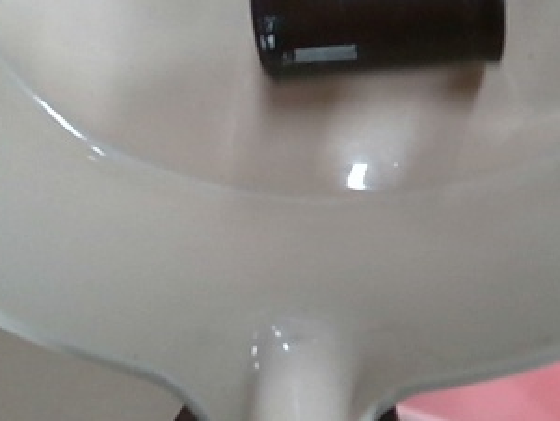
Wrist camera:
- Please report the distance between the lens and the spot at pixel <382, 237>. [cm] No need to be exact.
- 18 cm
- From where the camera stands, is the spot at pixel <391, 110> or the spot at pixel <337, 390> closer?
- the spot at pixel <337, 390>
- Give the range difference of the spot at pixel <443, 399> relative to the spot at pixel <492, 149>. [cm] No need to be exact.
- 15 cm
